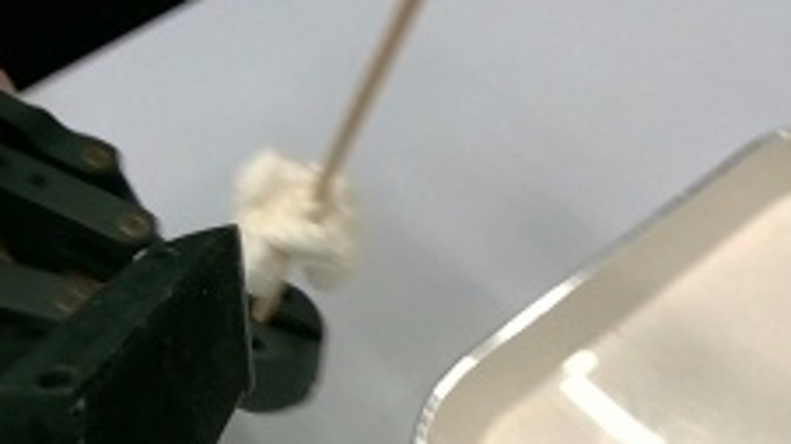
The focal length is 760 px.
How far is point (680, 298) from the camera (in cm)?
20.0
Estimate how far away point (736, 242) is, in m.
0.206
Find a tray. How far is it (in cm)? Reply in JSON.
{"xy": [656, 379], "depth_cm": 18.6}
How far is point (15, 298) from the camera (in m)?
0.144
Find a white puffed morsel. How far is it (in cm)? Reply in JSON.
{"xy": [295, 228], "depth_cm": 12.5}
